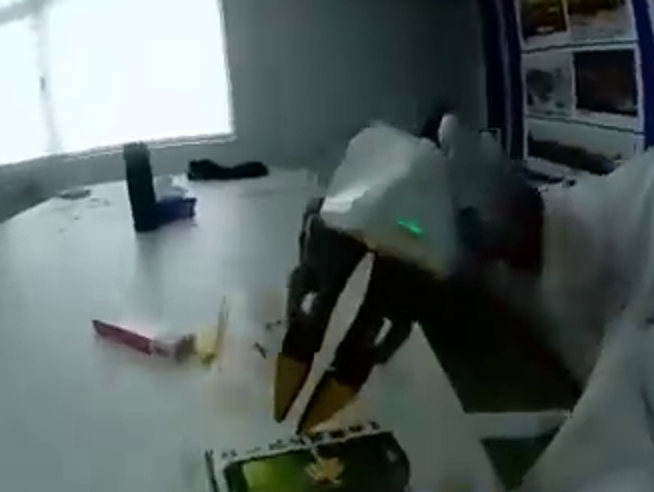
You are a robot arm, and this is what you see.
<question>What's the depth of point (121, 135) in this frame?
A. 50 cm
B. 233 cm
C. 108 cm
D. 23 cm</question>
<answer>B.</answer>
<question>Using depth, how far is point (233, 195) from point (443, 491)?
A. 121 cm
B. 244 cm
C. 492 cm</question>
<answer>A.</answer>
<question>What distance is point (179, 71) from the camera at?
A. 883 cm
B. 1741 cm
C. 227 cm
D. 448 cm</question>
<answer>C.</answer>
<question>need distance point (151, 109) to point (121, 135)
A. 25 cm
B. 49 cm</question>
<answer>A.</answer>
